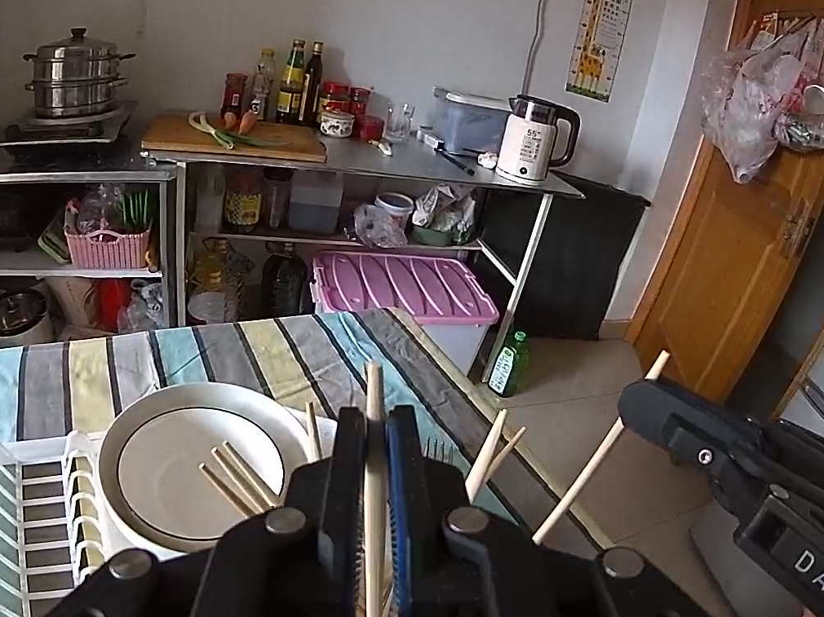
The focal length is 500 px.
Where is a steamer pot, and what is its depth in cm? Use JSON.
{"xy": [76, 73], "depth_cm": 98.0}
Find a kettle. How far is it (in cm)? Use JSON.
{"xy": [534, 142], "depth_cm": 125.9}
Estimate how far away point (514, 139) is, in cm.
128.6
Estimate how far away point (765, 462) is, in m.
0.106
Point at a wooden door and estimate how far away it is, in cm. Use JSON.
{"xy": [765, 188], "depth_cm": 121.7}
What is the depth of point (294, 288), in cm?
161.2
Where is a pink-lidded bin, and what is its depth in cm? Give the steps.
Pixel: (405, 286)
Edge pixels: (316, 256), (488, 327)
Apparent size = sqrt((488 - 316)**2 + (327 - 256)**2) = 186 px
Real size ~ 58.3 cm
Depth = focal length * real size / apparent size = 500 * 58.3 / 186 = 156.7 cm
